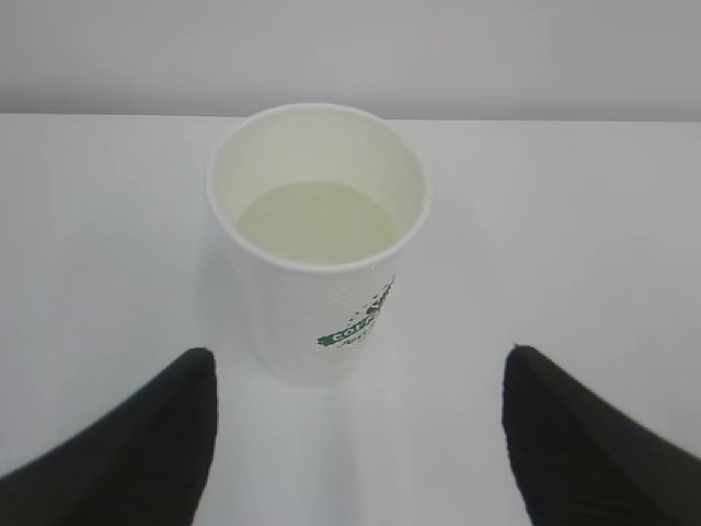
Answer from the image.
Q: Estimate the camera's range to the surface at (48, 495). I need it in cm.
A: 6.7 centimeters
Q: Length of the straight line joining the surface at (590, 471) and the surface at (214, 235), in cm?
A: 32.4 centimeters
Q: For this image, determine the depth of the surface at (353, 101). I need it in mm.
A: 462 millimeters
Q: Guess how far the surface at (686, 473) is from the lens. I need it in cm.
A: 7.2 centimeters
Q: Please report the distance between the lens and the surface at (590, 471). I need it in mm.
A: 82 millimeters
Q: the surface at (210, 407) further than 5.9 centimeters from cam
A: Yes
